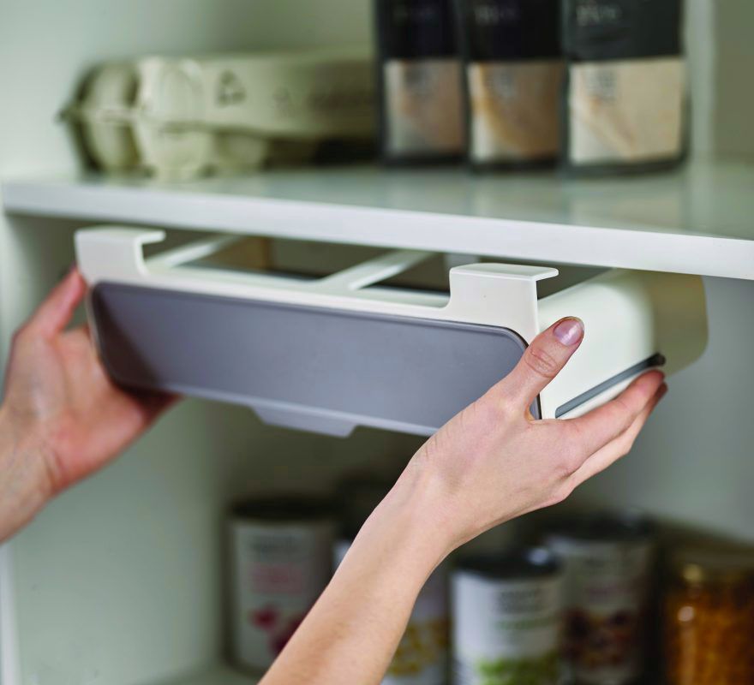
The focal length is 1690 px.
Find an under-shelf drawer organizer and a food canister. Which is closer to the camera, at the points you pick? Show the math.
Under-shelf drawer organizer: at (372, 334), depth ≈ 86.9 cm
Food canister: at (276, 572), depth ≈ 120.2 cm
Comparison: 86.9 < 120.2
Answer: under-shelf drawer organizer
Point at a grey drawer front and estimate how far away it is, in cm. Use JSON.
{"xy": [300, 358], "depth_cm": 90.5}
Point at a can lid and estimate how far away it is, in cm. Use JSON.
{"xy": [604, 527], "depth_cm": 118.6}
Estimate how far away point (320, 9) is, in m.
1.235
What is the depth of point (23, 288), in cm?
109.4
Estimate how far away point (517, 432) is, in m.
0.822
